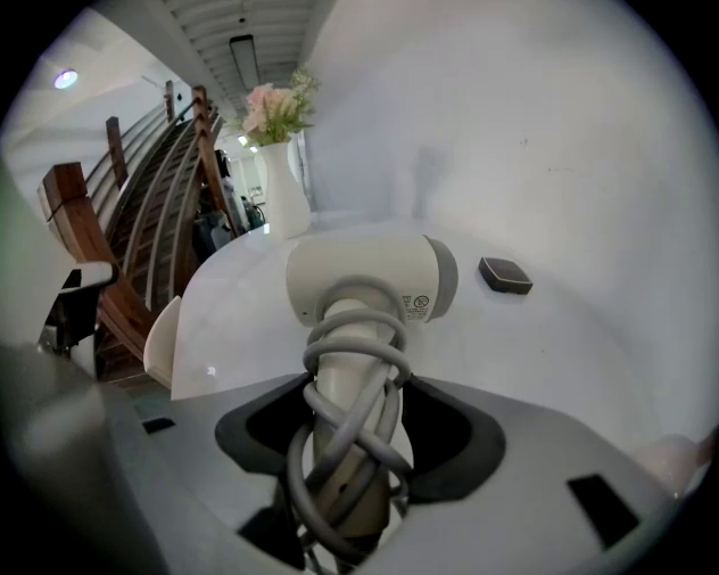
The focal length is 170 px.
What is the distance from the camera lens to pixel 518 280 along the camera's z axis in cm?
18.5

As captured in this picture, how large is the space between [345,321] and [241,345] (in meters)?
0.136

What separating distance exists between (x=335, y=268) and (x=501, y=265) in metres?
0.247

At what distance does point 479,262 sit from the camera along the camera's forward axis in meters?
0.236

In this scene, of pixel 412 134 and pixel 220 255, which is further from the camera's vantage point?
pixel 412 134

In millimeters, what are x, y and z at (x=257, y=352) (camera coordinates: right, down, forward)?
(-101, 64, 150)

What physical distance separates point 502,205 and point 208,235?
2.115m

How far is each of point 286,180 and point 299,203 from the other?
0.055 meters

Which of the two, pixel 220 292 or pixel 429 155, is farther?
pixel 429 155

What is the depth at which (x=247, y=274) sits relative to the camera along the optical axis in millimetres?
263

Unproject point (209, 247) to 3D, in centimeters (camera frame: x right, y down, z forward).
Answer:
(-150.1, -41.1, 138.5)

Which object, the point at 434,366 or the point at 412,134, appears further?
the point at 412,134

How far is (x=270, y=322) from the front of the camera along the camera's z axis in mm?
180

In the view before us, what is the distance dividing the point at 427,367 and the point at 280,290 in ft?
0.656

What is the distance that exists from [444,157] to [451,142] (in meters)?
0.041

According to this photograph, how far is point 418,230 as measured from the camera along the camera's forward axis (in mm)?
373

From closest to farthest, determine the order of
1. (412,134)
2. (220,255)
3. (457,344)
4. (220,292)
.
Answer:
(457,344), (220,292), (220,255), (412,134)

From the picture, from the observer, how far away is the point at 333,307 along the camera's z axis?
10.9cm

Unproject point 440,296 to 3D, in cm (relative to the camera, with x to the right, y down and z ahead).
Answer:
(5.8, 0.6, 11.5)

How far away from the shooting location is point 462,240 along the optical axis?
0.330 m

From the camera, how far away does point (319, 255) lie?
11.6cm

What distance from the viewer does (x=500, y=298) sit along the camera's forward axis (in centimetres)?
18.9

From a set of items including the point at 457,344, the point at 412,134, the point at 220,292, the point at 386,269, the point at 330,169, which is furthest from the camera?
the point at 330,169
